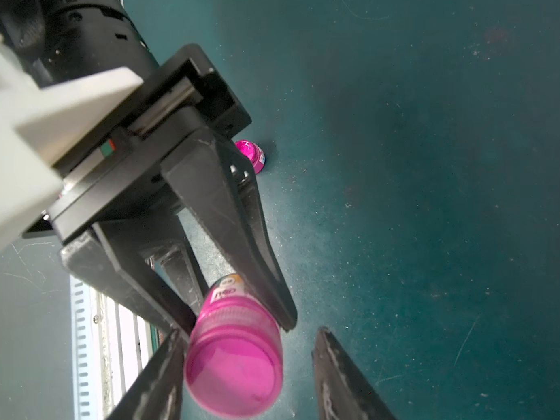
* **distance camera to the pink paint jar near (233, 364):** 0.09 m.
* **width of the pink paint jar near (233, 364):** 0.03 m.
